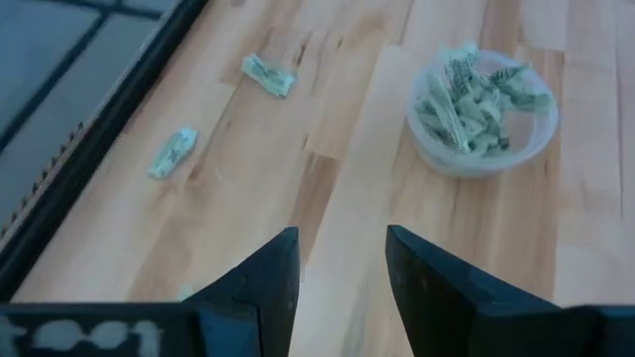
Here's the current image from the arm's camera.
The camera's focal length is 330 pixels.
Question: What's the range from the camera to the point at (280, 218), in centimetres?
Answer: approx. 27.8 centimetres

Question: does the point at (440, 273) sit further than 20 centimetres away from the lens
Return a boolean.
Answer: false

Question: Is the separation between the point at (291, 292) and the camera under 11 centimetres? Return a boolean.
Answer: true

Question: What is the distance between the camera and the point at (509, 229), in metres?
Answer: approx. 0.257 metres

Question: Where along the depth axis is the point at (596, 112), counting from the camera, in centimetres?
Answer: approx. 29.5 centimetres

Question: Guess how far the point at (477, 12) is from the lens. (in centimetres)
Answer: approx. 36.3 centimetres

